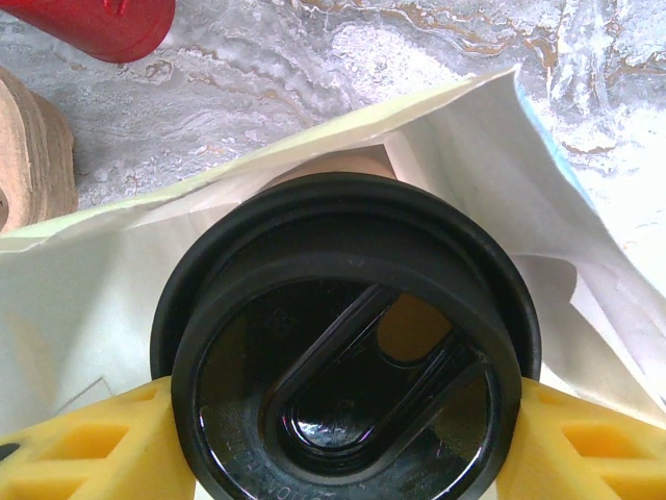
the point at [270, 395]/the point at [158, 114] farther from lens: The point at [158, 114].
farther one between the point at [27, 103] and the point at [225, 425]: The point at [27, 103].
the point at [70, 67] distance from lens: 31.1 cm.
the point at [225, 425] to the point at [70, 67] straight line: 34.1 cm.
